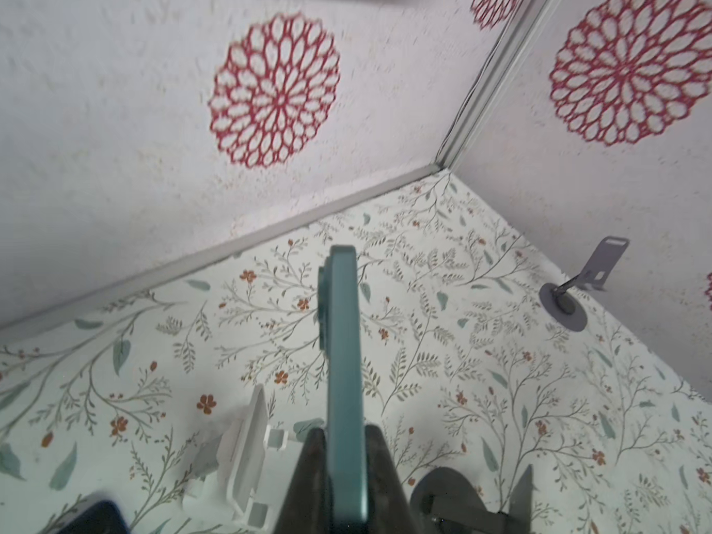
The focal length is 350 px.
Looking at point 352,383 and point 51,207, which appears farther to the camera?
point 51,207

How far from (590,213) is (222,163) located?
0.629m

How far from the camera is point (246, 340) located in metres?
0.380

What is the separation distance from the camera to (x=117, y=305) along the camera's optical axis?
0.357 m

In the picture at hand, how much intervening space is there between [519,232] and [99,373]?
67.4cm

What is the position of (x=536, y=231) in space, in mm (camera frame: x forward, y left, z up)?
(715, -366, 70)

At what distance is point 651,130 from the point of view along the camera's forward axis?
21.02 inches

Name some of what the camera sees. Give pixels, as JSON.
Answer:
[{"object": "stand", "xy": [246, 457]}]

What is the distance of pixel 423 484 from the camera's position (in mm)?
352

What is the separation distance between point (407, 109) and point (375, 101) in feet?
0.314

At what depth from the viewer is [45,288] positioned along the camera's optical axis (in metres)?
0.338

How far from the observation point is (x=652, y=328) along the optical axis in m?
0.633

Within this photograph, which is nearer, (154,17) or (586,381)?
(154,17)

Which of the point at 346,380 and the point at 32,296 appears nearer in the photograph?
the point at 346,380

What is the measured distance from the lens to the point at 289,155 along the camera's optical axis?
453 millimetres

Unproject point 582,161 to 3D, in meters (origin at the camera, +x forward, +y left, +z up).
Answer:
(0.614, -0.399, 0.176)

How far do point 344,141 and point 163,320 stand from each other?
1.082 ft

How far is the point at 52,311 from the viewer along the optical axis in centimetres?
34.5
